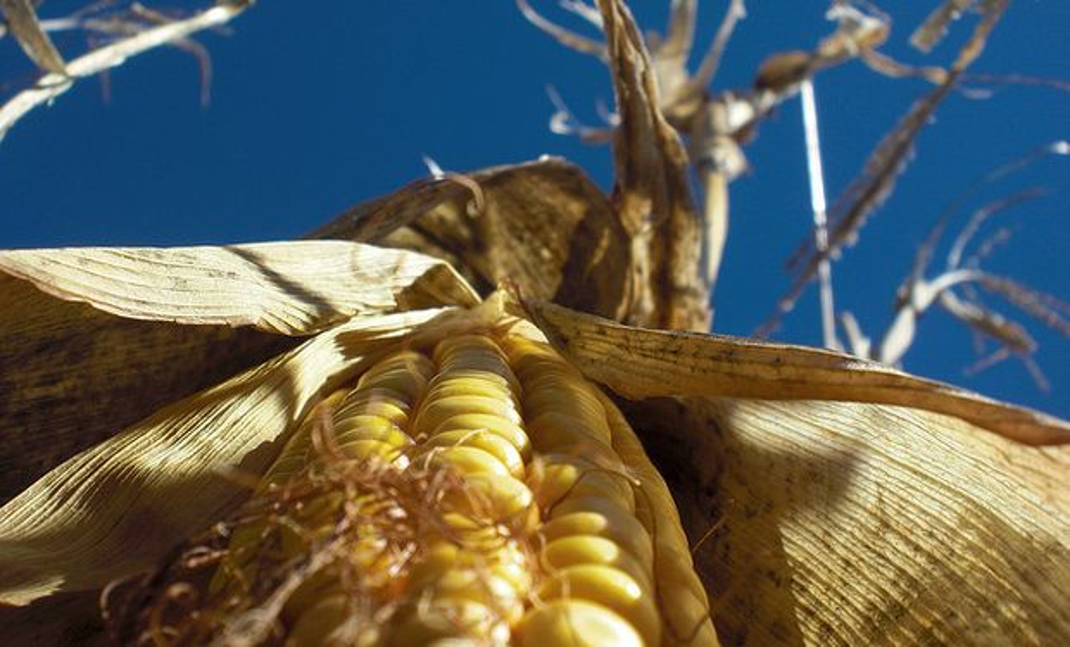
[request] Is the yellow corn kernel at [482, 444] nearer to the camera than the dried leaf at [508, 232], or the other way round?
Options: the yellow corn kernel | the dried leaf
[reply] the yellow corn kernel
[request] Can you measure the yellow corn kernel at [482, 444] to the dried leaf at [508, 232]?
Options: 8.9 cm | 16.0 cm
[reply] 8.9 cm
